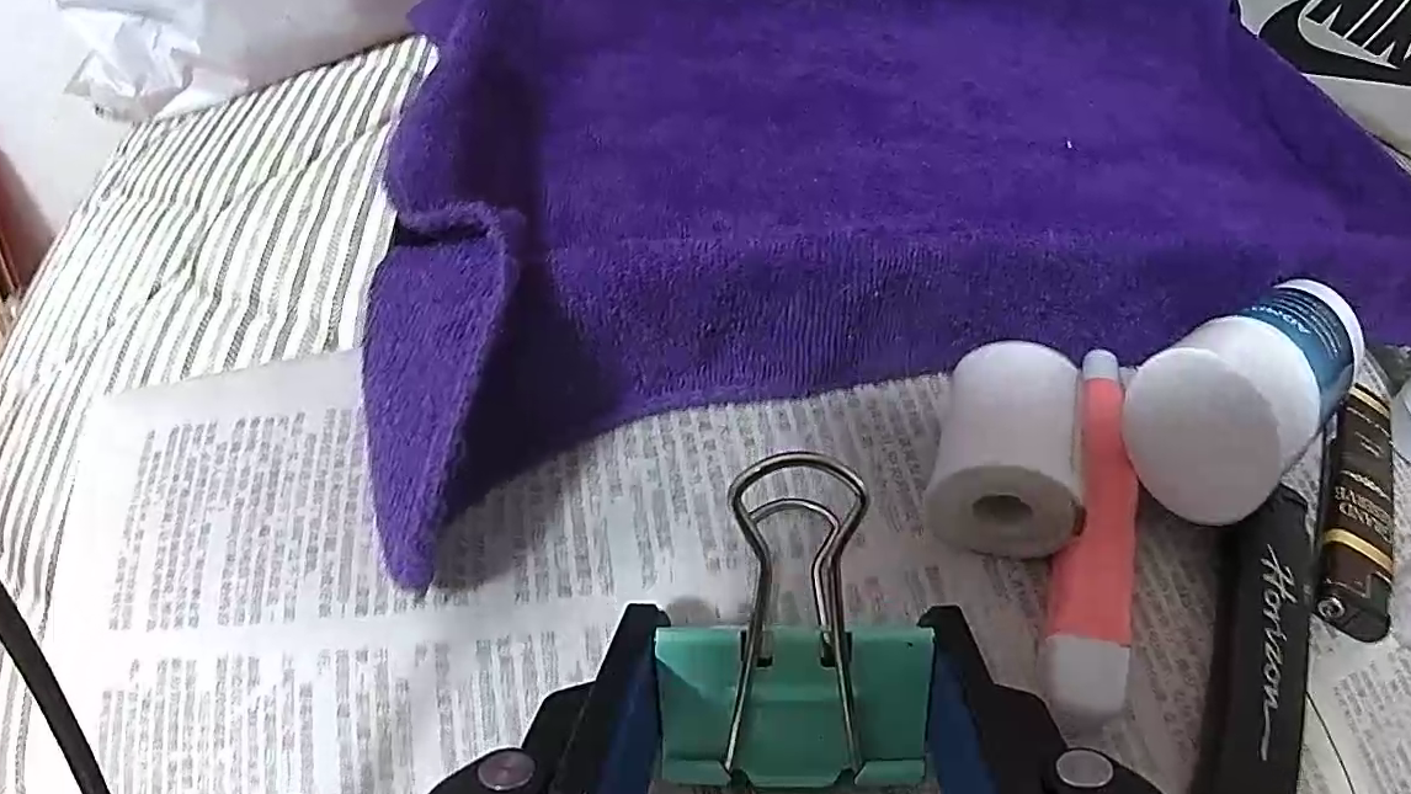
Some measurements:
estimated width of the white tape roll (cm) = 2.5
the white tape roll real-world length (cm) = 4.0
